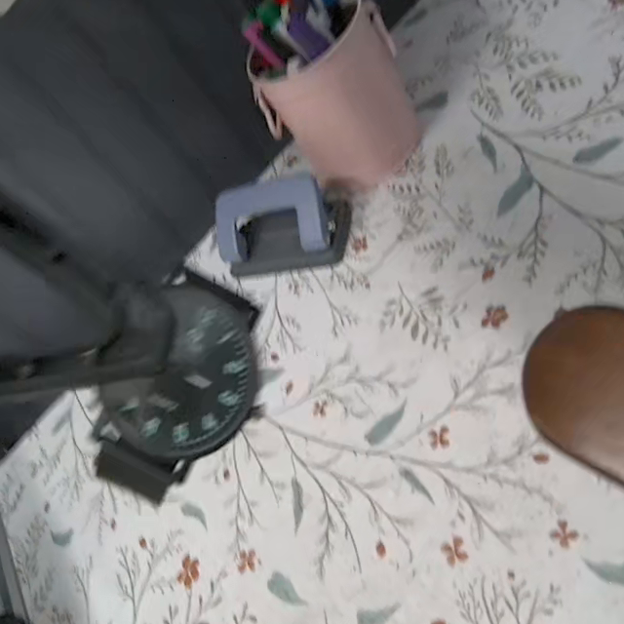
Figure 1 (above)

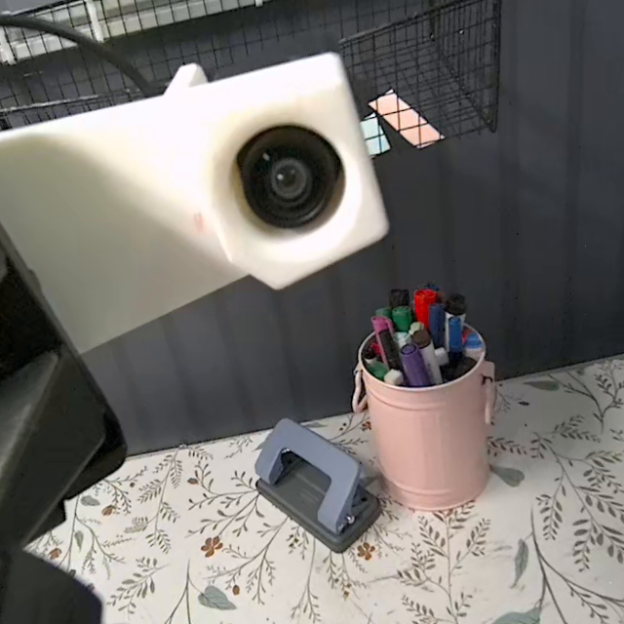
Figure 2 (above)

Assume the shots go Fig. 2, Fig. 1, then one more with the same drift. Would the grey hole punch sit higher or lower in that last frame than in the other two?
higher
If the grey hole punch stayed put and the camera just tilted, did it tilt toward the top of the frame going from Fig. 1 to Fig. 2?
yes
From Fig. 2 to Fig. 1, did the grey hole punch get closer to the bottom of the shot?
no
